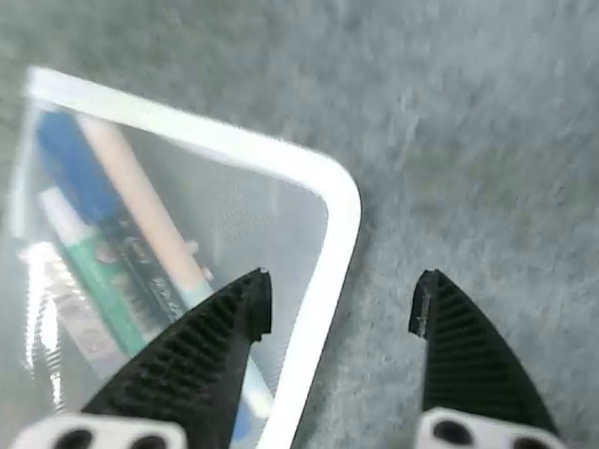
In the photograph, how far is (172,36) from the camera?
0.541ft

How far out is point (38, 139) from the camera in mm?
174

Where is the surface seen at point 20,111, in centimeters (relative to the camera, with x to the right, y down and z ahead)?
(-10.5, -4.3, 17.3)

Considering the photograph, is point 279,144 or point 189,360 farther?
point 279,144

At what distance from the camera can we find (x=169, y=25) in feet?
0.538

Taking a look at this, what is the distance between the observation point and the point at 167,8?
6.41 inches

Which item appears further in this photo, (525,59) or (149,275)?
(149,275)

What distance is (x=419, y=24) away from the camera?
6.12 inches

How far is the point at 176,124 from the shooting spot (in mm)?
169

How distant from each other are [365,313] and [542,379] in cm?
7.4

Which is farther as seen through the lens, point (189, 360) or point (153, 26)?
point (153, 26)

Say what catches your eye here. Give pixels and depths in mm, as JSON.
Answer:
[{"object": "pale beige stick", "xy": [138, 196], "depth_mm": 175}]

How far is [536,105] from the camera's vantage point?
0.516 ft

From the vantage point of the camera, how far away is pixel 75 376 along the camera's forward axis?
0.195 m

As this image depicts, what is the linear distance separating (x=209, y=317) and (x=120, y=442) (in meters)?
0.038

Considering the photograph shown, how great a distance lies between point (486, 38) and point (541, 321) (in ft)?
0.348

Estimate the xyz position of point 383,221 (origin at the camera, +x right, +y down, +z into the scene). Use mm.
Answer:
(32, -1, 171)

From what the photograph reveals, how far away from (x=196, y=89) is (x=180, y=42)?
0.67 inches
